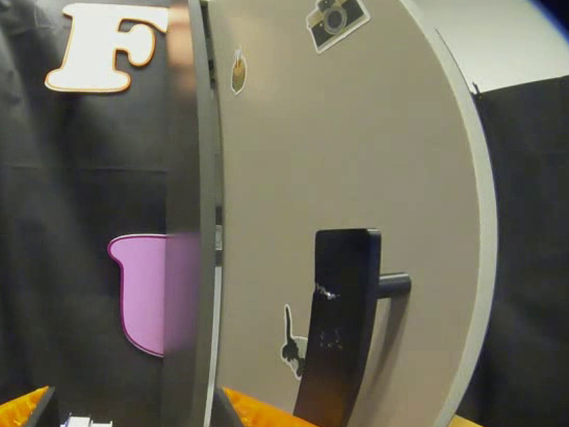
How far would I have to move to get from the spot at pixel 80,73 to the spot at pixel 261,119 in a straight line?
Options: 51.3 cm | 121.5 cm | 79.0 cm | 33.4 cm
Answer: 51.3 cm
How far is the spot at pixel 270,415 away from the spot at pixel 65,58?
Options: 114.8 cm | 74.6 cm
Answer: 74.6 cm
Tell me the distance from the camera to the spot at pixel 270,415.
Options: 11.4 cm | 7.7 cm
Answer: 11.4 cm
